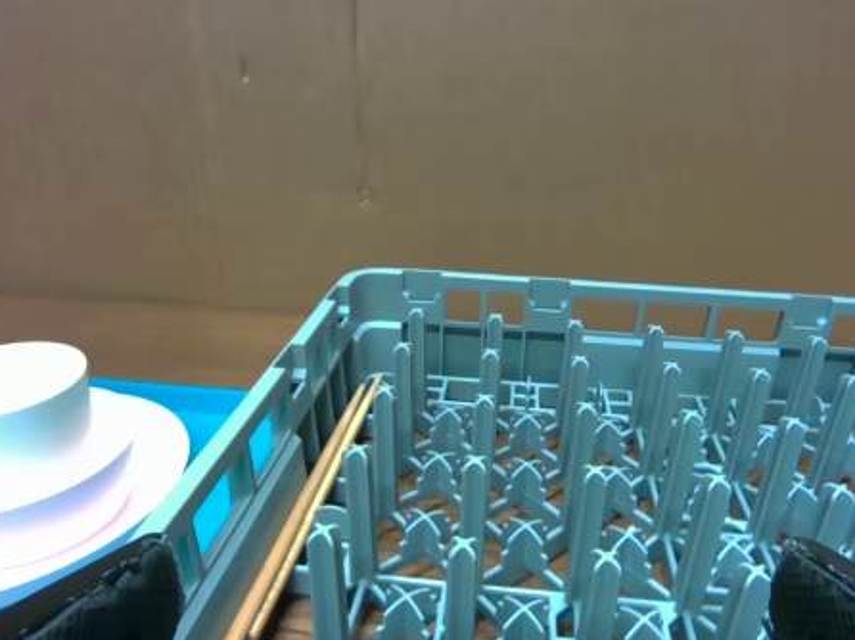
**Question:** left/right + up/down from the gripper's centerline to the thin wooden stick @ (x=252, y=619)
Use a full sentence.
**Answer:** To point right at the thin wooden stick @ (x=252, y=619), I need to shift 9.7 cm to the left and 15.1 cm down.

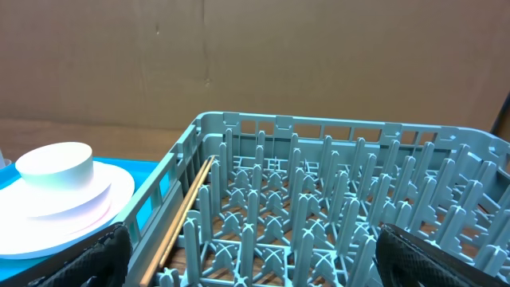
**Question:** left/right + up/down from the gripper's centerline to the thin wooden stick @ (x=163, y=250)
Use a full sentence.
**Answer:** To point right at the thin wooden stick @ (x=163, y=250), I need to shift 9.6 cm to the left and 15.0 cm down.

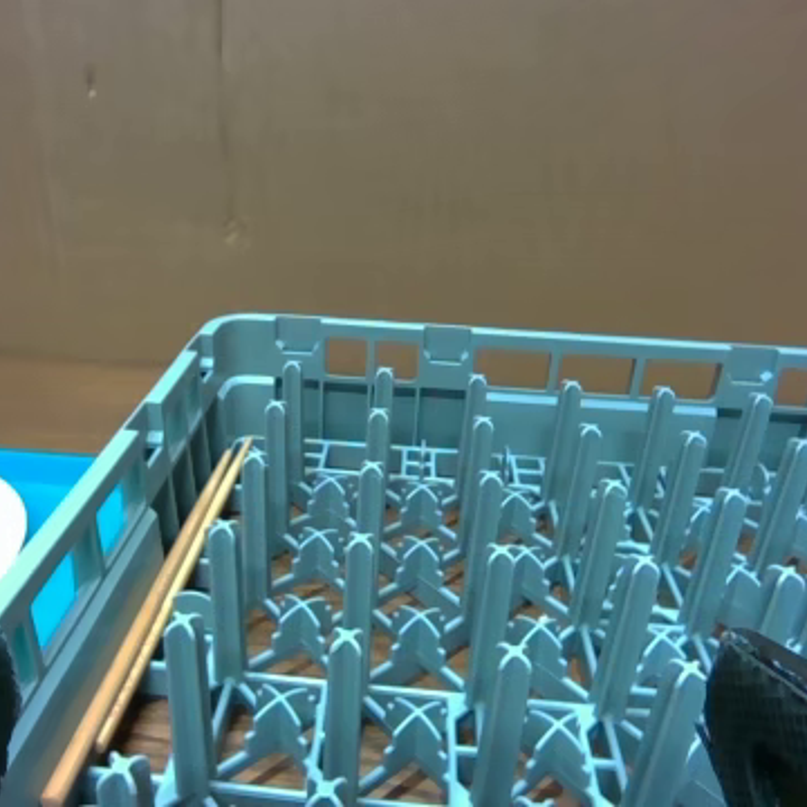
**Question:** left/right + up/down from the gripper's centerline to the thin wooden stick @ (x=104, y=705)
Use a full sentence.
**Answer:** To point right at the thin wooden stick @ (x=104, y=705), I need to shift 9.7 cm to the left and 14.8 cm down.

